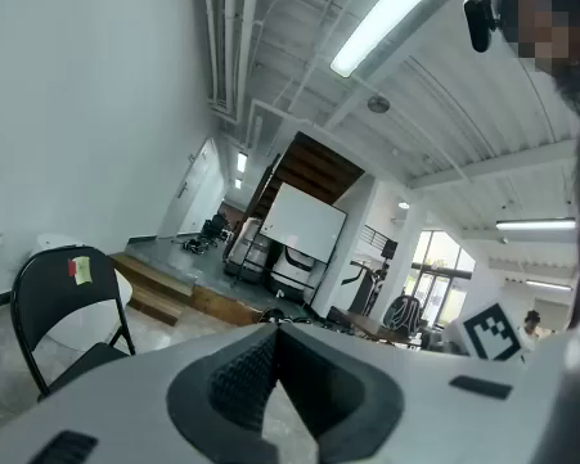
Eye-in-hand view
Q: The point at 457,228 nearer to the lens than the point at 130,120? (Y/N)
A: N
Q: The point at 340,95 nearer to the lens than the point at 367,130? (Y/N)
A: Y
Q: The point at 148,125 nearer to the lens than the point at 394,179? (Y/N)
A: Y
